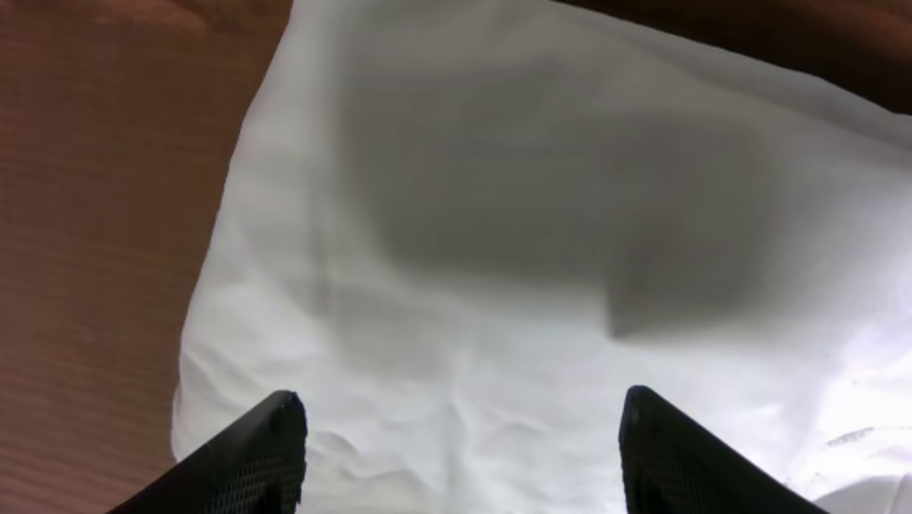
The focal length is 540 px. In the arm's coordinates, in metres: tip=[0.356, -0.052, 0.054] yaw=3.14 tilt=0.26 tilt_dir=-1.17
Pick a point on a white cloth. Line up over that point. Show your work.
White cloth: pixel (562, 210)
Going straight down, the gripper lands at: (467, 306)
Offset right in the image: about 0.025 m
Offset up in the image: about 0.028 m
Image right, in the arm's axes = (cos(yaw), sin(yaw)) = (cos(3.14), sin(3.14)) = (-1.000, 0.002)
Image up, in the arm's axes = (-sin(yaw), cos(yaw)) = (-0.002, -1.000)
Move = offset right * image right + offset up * image up = 0.025 * (-1.000, 0.002) + 0.028 * (-0.002, -1.000) = (-0.025, -0.028) m
Goal = tip + move = (0.356, -0.052) + (-0.025, -0.028) = (0.331, -0.080) m
Length of the move = sqrt((-0.025)^2 + (-0.028)^2) = 0.038 m
Lined up before moving (within 0.02 m)? 0.038 >= 0.02, so no
